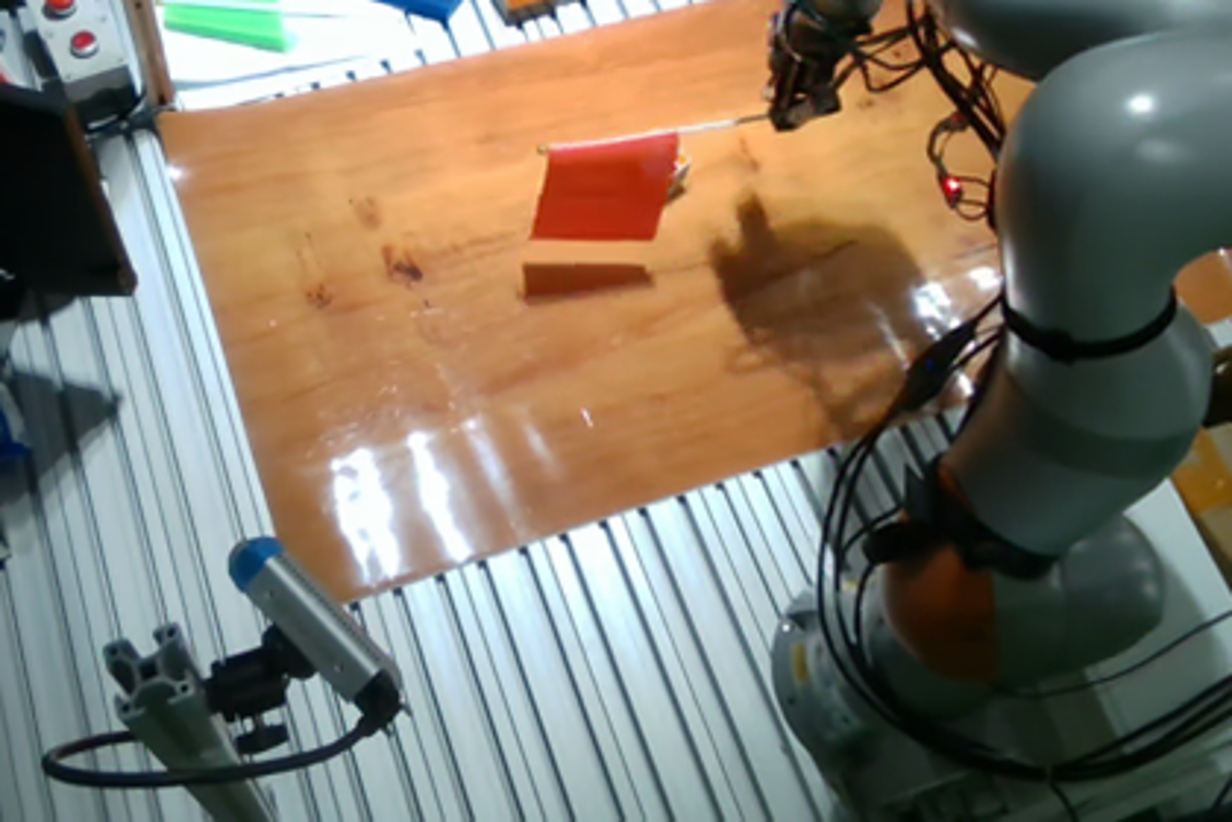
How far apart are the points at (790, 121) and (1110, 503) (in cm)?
56.9
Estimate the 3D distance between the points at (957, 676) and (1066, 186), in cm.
40.7
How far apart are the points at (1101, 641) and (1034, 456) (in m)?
0.18
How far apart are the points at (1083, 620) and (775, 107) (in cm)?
60.6
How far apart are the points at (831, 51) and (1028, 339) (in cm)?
45.2
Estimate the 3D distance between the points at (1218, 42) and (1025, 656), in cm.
44.7
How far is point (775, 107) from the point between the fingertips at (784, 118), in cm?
1.8
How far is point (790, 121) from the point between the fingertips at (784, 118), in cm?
3.0
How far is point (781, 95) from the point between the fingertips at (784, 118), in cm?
3.3
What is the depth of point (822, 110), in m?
1.27
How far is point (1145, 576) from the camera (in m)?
1.00
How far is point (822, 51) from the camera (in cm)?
123.8
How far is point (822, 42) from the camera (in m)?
1.23
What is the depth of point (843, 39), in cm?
122.8
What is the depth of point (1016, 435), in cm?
90.5
